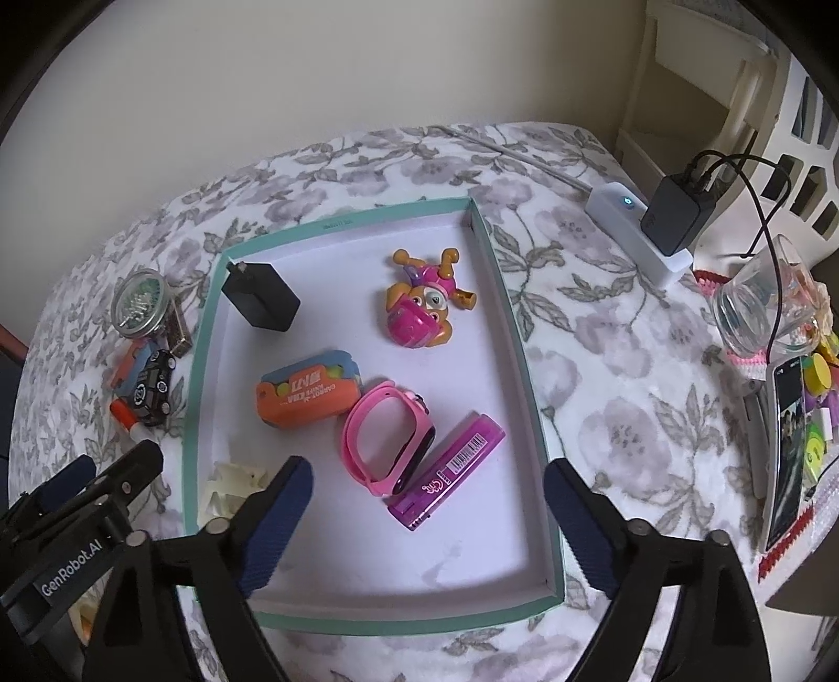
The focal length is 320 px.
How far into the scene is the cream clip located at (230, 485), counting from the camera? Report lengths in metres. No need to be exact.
~0.17 metres

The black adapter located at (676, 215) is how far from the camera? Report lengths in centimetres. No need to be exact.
~18 centimetres

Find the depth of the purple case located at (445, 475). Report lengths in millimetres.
~175 millimetres

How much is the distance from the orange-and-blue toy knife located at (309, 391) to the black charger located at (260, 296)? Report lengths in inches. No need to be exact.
~3 inches

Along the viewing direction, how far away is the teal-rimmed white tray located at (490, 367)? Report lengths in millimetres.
~210 millimetres

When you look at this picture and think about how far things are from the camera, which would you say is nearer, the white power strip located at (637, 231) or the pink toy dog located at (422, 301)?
the pink toy dog

